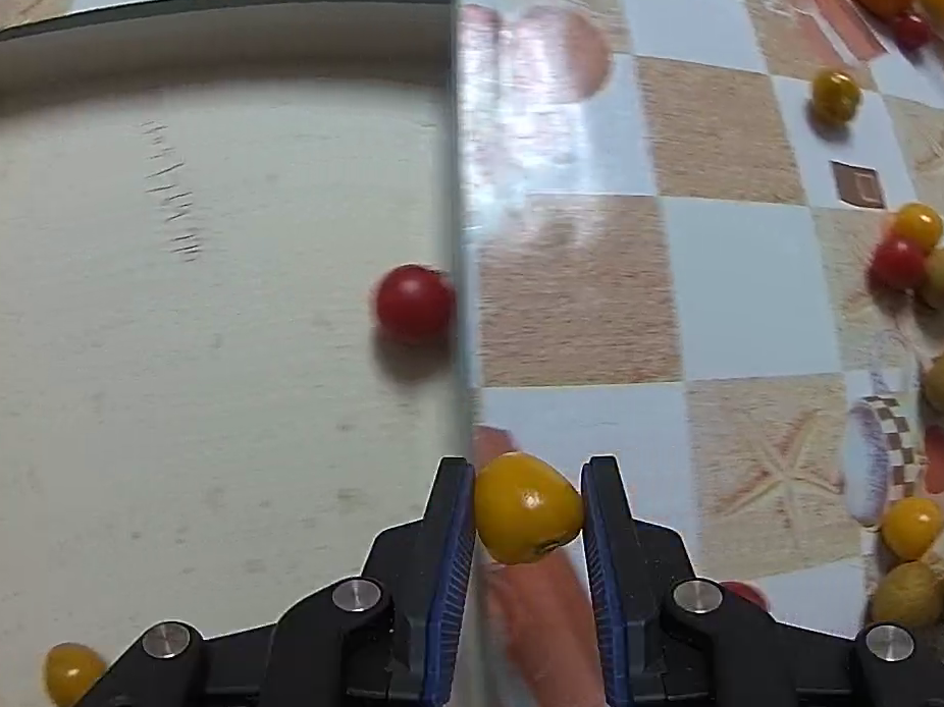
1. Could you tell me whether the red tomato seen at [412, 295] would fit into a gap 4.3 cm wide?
yes
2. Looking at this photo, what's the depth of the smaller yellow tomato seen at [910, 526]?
about 17.4 cm
